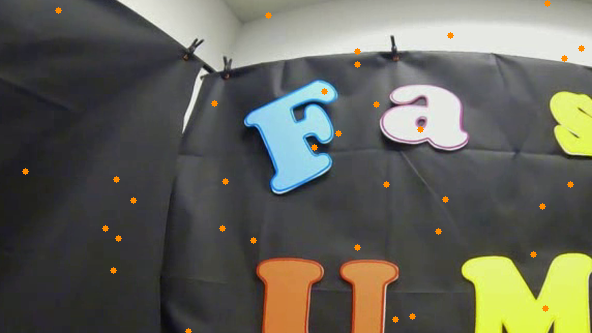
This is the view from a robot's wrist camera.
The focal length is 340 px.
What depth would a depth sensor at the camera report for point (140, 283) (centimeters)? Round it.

69 cm

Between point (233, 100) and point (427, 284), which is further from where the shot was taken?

Point (233, 100)

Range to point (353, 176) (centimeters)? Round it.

77 cm

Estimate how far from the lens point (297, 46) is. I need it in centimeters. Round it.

121 cm

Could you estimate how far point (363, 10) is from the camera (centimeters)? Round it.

125 cm

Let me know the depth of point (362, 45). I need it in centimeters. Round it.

111 cm

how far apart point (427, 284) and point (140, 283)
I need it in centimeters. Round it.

66 cm

